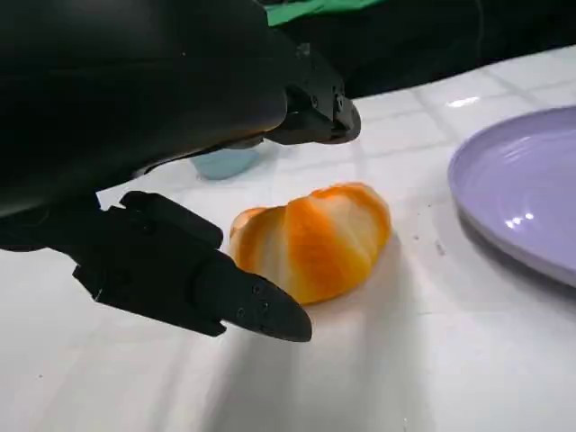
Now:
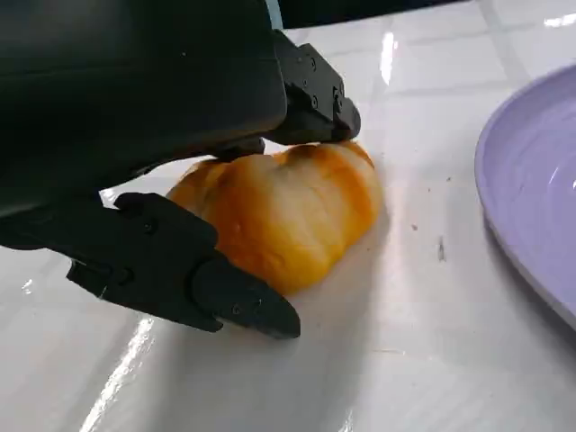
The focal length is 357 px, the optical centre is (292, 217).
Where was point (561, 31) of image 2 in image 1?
[468, 108]
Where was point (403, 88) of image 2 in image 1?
[376, 151]
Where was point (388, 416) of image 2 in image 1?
[440, 348]
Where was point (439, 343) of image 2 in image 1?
[457, 301]
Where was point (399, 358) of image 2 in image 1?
[434, 315]
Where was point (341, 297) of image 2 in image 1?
[381, 288]
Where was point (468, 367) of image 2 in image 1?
[480, 310]
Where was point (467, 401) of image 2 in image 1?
[486, 328]
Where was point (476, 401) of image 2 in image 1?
[491, 327]
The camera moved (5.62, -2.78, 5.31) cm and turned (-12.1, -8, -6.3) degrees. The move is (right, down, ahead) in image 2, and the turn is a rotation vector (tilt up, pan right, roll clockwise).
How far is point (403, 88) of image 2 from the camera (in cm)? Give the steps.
In image 1: (376, 151)
Lens distortion: small
Corrected for the turn = (376, 151) rotated by (12.1, 8, 6.3) degrees = (450, 77)
Parallax in x = 450 - 403 = 47 px
Pixels from centre = 450 - 292 = 158 px
Depth = (focal length × move right - pixels from centre × move ahead) / parallax = (357 × 5.62 - 158 × 5.31) / 47 = (2006.34 - 838.98) / 47 = 1167.36 / 47 = 24.8 cm
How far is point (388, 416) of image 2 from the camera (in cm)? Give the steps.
In image 1: (440, 348)
Lens distortion: small
Corrected for the turn = (440, 348) rotated by (12.1, 8, 6.3) degrees = (480, 291)
Parallax in y = 291 - 416 = -125 px
Pixels from centre = 291 - 217 = 74 px
Depth = (focal length × move down - pixels from centre × move ahead) / parallax = (357 × (-2.78) - 74 × 5.31) / (-125) = (-992.46 - 392.94) / (-125) = -1385.4 / (-125) = 11.1 cm
